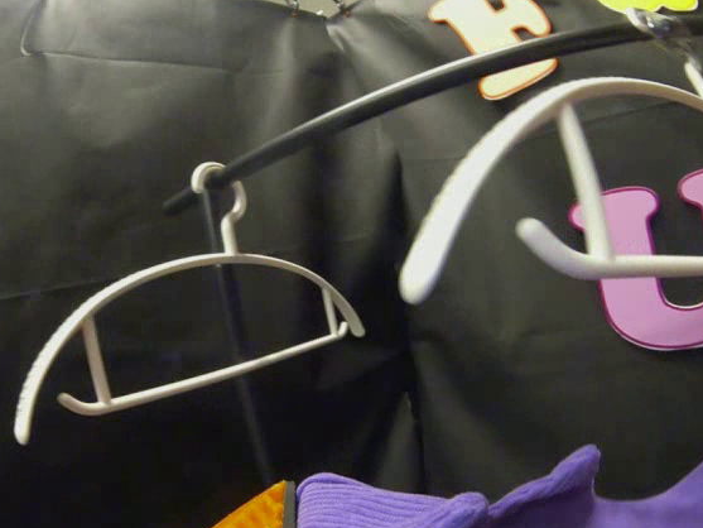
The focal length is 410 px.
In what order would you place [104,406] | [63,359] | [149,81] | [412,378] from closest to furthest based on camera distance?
1. [104,406]
2. [63,359]
3. [149,81]
4. [412,378]

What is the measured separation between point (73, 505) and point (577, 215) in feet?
2.649

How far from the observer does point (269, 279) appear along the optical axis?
1.736 ft

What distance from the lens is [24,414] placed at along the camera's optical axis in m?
0.123

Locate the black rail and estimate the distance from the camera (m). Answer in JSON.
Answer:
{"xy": [454, 76], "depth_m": 0.221}

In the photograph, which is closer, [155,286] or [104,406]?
[104,406]

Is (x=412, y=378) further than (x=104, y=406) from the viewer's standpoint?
Yes

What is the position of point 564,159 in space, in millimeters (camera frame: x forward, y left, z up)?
(577, -351, 197)

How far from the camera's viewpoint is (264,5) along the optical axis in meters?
0.768

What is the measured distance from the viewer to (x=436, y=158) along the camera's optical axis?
742 mm

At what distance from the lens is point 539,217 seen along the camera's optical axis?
61.2cm

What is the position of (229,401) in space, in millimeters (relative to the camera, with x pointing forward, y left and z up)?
(449, 147, -189)

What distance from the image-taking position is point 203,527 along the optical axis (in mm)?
390

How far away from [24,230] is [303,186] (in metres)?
0.418

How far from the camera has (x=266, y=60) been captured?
696 millimetres

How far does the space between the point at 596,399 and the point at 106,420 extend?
68.6cm

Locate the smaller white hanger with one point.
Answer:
(189, 329)

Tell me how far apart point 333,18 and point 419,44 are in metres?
0.348

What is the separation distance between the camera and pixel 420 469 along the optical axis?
2.435 feet
